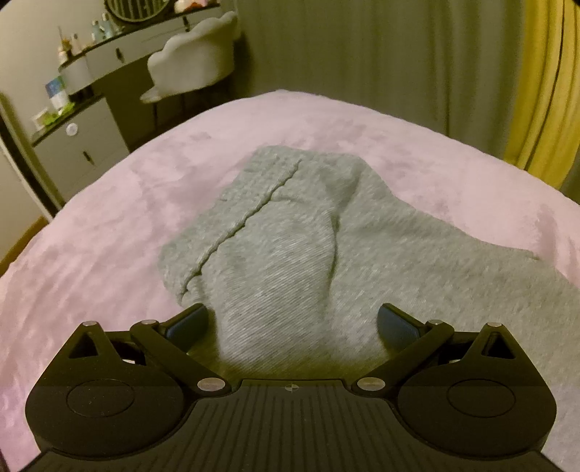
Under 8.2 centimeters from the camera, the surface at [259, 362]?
no
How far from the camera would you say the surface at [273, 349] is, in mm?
128
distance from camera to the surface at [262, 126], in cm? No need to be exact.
37
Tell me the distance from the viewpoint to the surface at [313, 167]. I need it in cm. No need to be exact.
21
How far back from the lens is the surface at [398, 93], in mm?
885
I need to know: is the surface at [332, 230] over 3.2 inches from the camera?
yes
